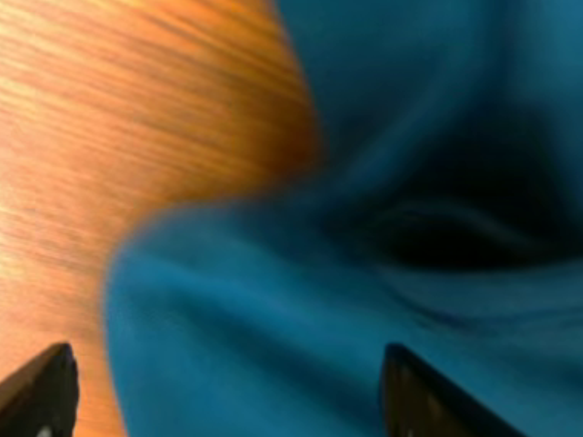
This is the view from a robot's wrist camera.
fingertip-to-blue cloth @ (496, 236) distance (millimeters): 85
